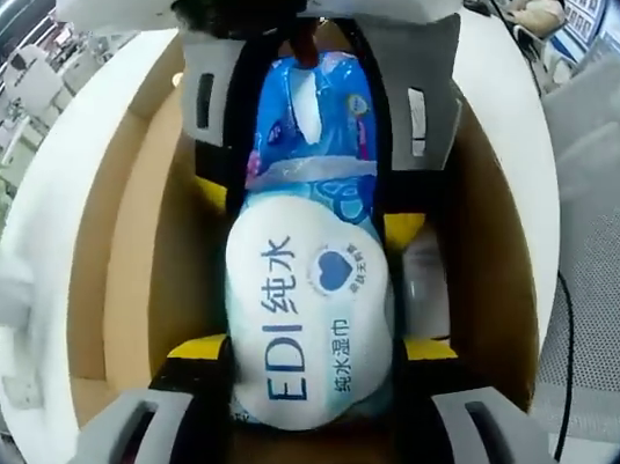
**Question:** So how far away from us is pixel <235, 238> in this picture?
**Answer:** 11.0 cm

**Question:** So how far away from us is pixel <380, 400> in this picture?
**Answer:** 9.0 cm

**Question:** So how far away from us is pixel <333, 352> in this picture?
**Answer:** 9.1 cm

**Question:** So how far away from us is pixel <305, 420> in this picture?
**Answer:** 8.5 cm

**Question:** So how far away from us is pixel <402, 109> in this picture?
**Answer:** 7.1 cm

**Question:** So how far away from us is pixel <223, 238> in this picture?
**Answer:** 13.7 cm

